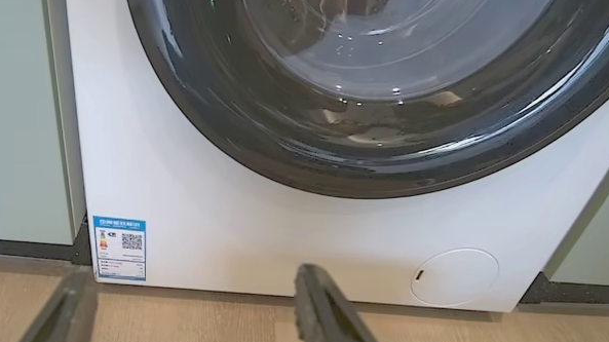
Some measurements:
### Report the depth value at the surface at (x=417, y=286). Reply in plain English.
Depth: 28.3 inches.

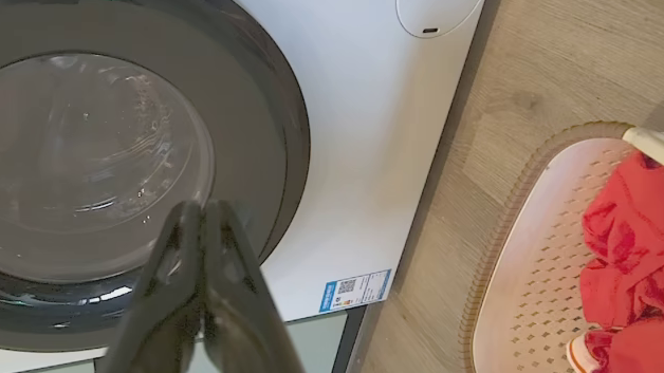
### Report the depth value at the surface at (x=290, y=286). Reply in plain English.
Depth: 29.9 inches.

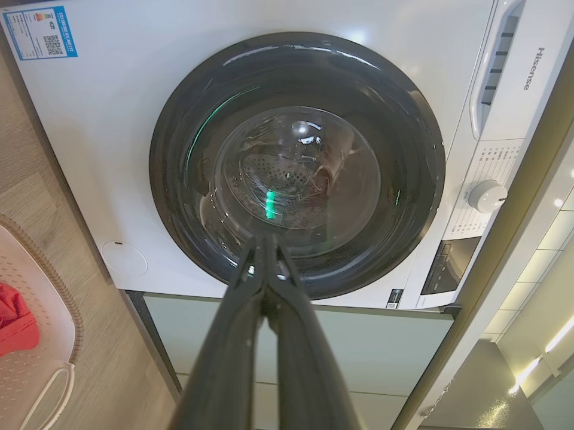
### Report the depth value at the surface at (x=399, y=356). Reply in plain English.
Depth: 31.3 inches.

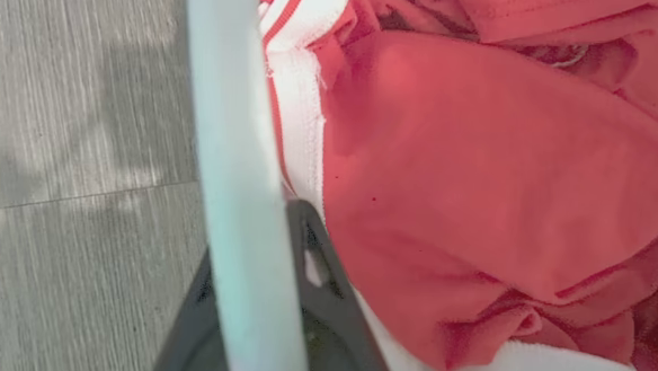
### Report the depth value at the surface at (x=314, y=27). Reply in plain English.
Depth: 7.0 inches.

